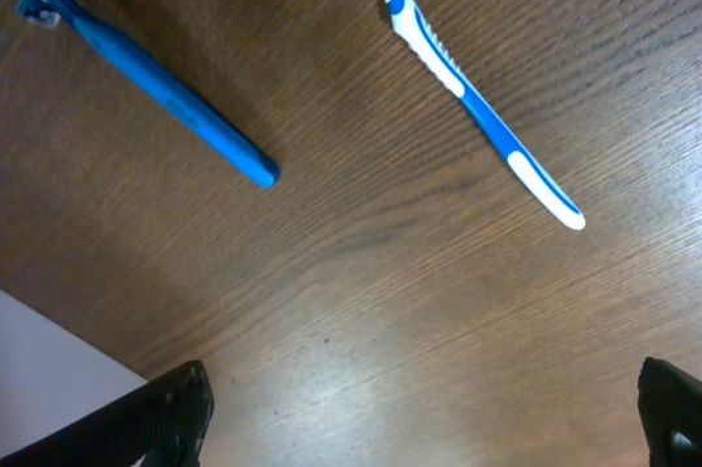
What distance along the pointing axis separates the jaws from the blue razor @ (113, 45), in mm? 104 mm
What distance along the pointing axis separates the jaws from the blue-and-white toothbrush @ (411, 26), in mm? 98 mm
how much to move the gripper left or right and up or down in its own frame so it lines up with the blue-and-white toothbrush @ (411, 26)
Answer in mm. 2 mm to the left, 74 mm up
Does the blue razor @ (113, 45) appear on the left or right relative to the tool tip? left
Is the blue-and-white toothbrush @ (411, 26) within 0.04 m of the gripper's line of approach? no
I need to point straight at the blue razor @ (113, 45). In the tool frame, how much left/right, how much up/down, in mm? 116 mm to the left, 68 mm up
